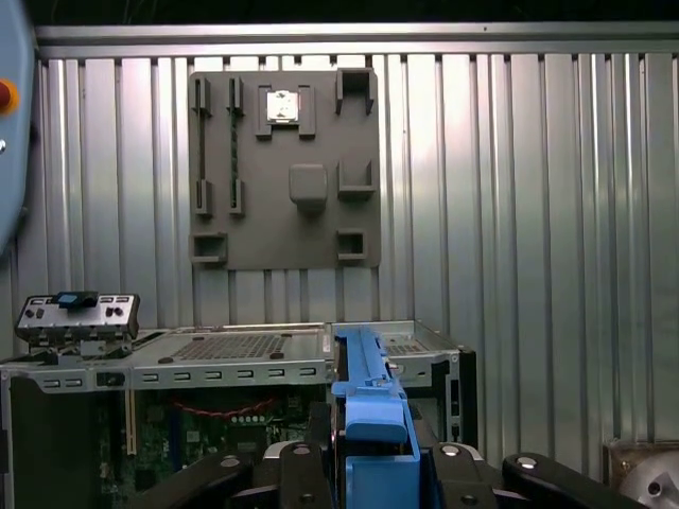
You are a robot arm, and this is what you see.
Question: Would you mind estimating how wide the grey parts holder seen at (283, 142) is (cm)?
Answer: 20.2 cm

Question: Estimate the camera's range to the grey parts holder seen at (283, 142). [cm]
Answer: 45.7 cm

